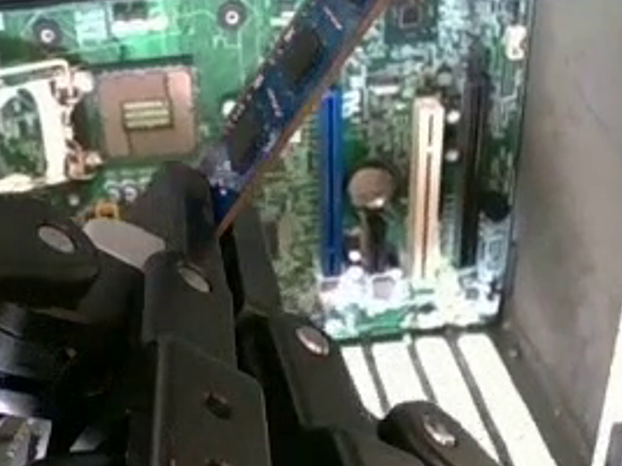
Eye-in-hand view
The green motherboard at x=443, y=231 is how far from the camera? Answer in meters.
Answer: around 0.435 meters
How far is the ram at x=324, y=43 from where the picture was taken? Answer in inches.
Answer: around 5.6 inches
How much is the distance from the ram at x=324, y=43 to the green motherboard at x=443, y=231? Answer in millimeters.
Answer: around 299 millimeters
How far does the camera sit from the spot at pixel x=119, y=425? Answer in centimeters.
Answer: around 9.2 centimeters
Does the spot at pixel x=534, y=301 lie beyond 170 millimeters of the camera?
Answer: yes
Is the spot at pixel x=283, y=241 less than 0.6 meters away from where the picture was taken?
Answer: yes
